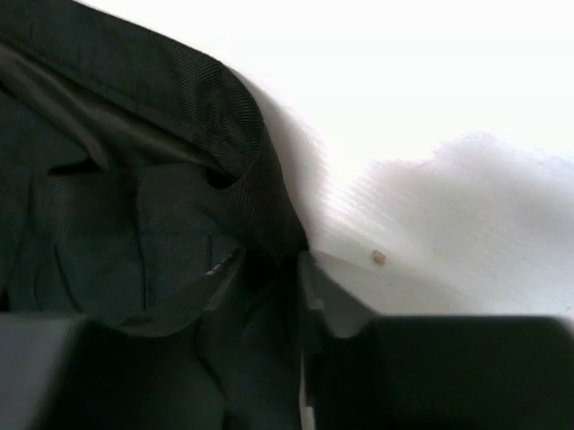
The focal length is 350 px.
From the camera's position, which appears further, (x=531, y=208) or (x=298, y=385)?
(x=298, y=385)

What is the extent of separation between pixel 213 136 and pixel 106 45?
72 millimetres

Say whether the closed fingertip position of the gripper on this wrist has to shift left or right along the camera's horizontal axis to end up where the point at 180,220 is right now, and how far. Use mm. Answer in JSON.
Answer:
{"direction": "left", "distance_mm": 42}

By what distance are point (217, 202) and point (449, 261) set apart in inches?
3.63

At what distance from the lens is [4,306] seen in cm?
23.2

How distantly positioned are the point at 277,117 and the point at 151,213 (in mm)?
77

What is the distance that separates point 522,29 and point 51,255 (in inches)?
9.45

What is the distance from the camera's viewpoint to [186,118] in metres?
0.149

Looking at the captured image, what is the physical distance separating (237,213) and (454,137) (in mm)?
82

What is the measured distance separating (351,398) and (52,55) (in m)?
0.207

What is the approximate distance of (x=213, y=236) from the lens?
15.5 cm

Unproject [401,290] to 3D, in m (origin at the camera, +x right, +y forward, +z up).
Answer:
(0.043, 0.131, -0.026)

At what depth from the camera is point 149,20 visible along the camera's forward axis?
0.489 ft

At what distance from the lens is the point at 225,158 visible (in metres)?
0.145

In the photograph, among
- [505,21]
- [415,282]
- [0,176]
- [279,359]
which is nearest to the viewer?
[505,21]

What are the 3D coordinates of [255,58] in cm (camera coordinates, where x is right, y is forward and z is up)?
(-1.2, 13.3, 6.2)

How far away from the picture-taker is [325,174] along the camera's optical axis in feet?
0.435

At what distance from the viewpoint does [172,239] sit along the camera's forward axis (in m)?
0.164

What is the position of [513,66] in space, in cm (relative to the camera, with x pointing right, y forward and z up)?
(6.5, 10.0, 4.4)

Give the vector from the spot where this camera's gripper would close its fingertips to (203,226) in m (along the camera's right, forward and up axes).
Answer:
(-0.031, 0.007, 0.014)

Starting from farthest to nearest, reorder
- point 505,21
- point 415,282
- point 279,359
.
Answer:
point 279,359 → point 415,282 → point 505,21

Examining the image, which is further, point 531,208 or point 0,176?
point 0,176

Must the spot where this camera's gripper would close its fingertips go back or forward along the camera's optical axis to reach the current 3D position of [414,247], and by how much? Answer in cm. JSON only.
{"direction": "back", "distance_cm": 2.4}

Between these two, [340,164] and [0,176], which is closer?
[340,164]

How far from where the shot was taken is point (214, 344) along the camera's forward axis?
0.080m

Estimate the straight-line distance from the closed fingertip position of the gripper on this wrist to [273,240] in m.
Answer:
0.014

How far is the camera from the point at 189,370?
0.061m
